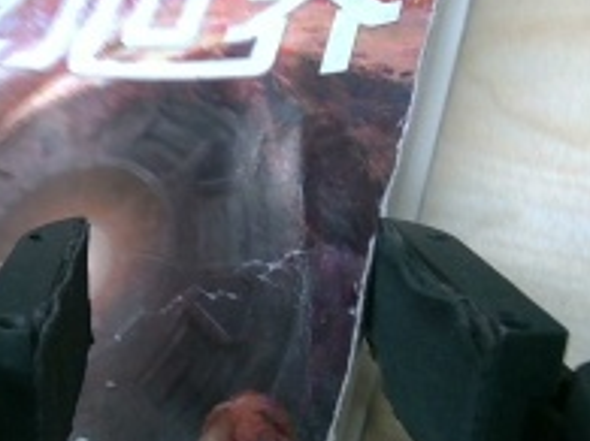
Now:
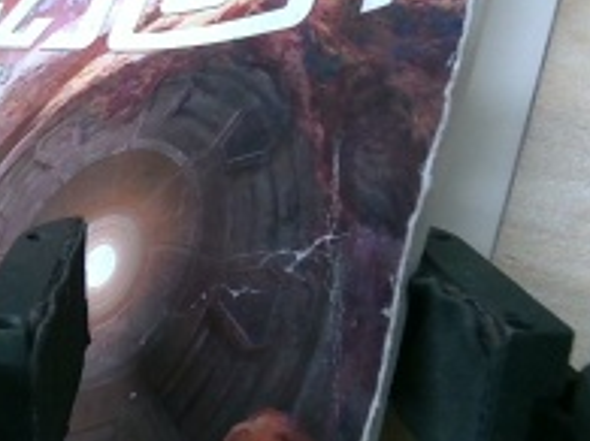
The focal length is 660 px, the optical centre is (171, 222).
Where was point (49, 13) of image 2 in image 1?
[9, 35]
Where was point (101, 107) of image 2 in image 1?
[63, 124]
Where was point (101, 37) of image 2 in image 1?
[61, 59]
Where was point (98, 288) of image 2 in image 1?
hidden
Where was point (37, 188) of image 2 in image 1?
out of view
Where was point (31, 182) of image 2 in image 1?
out of view
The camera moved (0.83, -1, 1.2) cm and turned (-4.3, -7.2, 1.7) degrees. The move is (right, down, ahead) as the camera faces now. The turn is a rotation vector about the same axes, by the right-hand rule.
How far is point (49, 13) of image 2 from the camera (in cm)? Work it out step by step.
Same point in image 1: (9, 35)
Lens distortion: small
Without the rotation = (9, 35) rotated by (4.3, 7.2, -1.7) degrees = (86, -11)
Parallax in x = 86 - 49 = 37 px
Pixels from centre = 86 - 171 = -85 px
Depth = (focal length · move right - pixels from centre · move ahead) / parallax = (660 · 0.83 - (-85) · 1.2) / 37 = (547.8 - (-102)) / 37 = 649.8 / 37 = 17.6 cm
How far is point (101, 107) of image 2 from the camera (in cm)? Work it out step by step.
Same point in image 1: (63, 124)
Lens distortion: small
Without the rotation = (63, 124) rotated by (4.3, 7.2, -1.7) degrees = (142, 76)
Parallax in x = 142 - 101 = 41 px
Pixels from centre = 142 - 171 = -29 px
Depth = (focal length · move right - pixels from centre · move ahead) / parallax = (660 · 0.83 - (-29) · 1.2) / 41 = (547.8 - (-34.8)) / 41 = 582.6 / 41 = 14.2 cm
